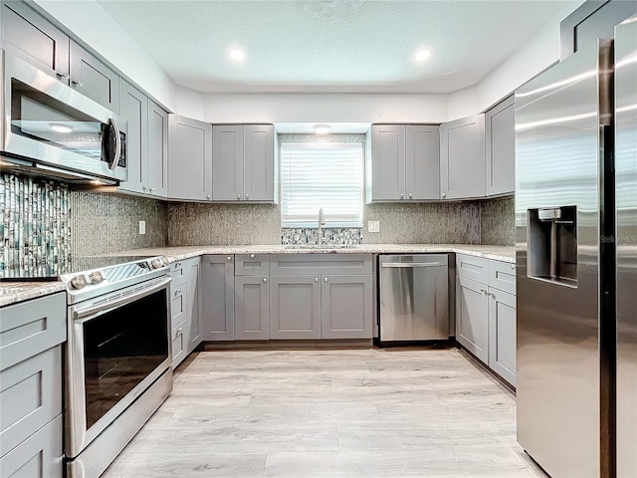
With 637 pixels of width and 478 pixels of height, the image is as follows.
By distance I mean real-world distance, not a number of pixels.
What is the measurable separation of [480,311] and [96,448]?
255cm

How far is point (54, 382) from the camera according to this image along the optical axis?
4.29 feet

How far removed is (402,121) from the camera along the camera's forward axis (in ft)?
11.6

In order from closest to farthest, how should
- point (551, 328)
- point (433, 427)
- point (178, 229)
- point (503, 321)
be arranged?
point (551, 328) → point (433, 427) → point (503, 321) → point (178, 229)

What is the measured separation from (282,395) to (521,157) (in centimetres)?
193

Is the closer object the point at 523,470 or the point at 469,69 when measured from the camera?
the point at 523,470

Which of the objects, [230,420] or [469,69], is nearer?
[230,420]

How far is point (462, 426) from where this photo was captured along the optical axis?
190cm

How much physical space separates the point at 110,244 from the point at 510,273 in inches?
115

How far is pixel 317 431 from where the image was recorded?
1862 mm

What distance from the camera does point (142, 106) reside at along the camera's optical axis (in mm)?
2758

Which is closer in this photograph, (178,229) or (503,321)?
(503,321)

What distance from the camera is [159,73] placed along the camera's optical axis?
9.84ft

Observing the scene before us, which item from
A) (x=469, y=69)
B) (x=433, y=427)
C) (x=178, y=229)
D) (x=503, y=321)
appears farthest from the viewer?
(x=178, y=229)

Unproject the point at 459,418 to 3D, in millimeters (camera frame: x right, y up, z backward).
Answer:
(802, -1023, -1981)

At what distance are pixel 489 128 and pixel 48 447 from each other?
3.58 metres

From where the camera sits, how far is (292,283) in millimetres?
3172

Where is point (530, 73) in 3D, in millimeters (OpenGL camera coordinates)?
(1567, 1222, -2566)

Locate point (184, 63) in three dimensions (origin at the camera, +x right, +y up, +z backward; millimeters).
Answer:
(-1121, 1471, -2914)

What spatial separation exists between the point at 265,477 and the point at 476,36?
9.98ft

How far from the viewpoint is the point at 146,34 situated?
249 cm

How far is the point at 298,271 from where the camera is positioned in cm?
317

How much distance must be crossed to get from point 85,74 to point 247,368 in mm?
2256
